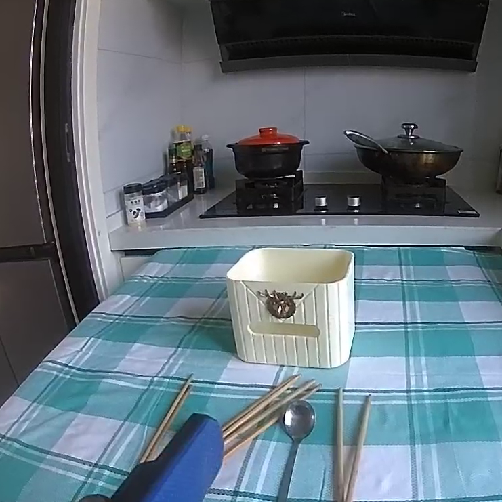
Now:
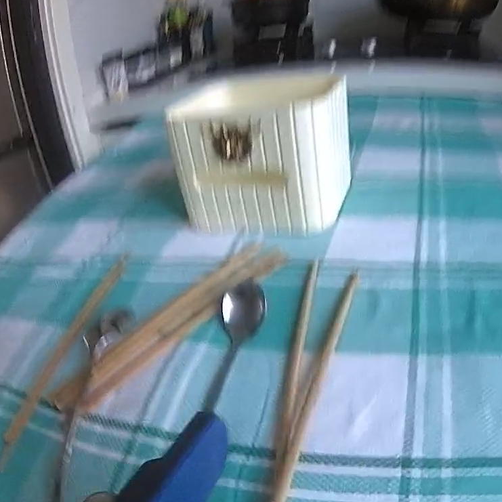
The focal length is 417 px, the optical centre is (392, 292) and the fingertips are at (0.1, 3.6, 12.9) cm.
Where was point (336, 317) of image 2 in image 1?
[361, 424]
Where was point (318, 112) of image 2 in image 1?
[341, 285]
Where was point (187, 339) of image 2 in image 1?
[260, 438]
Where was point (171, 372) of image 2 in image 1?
[254, 459]
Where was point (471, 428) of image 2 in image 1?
[451, 484]
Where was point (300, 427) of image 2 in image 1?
[350, 488]
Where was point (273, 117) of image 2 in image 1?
[312, 291]
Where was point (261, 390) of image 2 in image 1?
[319, 469]
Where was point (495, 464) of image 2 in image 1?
[467, 500]
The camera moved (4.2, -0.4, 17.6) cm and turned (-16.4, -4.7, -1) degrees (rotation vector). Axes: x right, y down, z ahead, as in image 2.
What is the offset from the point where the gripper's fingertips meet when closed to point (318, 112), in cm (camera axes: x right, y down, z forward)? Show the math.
Same point in image 1: (341, 285)
Lens distortion: too large to triangulate
Depth by eye ≈ 31.5 cm
Right of the camera ≈ -6.1 cm
Down from the camera ≈ -14.8 cm
From the fingertips = (right, down, depth) − fingertips = (-6.1, -14.8, 31.5) − (0.1, 3.6, 12.9) = (-6.2, -18.4, 18.6) cm
Between the fingers? no
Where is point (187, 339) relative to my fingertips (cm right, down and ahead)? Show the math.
Same point in image 1: (260, 438)
Lens distortion: large, but it mostly cancels out here
With the camera's turn undone = (260, 438) rotated by (16.4, 4.7, 1) degrees = (302, 310)
Disparity in x = 302 − 187 = 115 px
Pixels from centre = 302 − 392 = -90 px
Depth = (focal length × move right − pixels from centre × move ahead) ÷ disparity = (417 × 4.2 − (-90) × 17.6) ÷ 115 = (1751.4 − (-1584)) ÷ 115 = 3335.4 ÷ 115 = 29.0 cm
Right of the camera ≈ -15.7 cm
Down from the camera ≈ 3.6 cm
From the fingertips = (right, down, depth) − fingertips = (-15.7, 3.6, 29.0) − (0.1, 3.6, 12.9) = (-15.8, 0.0, 16.1) cm
Between the fingers? no
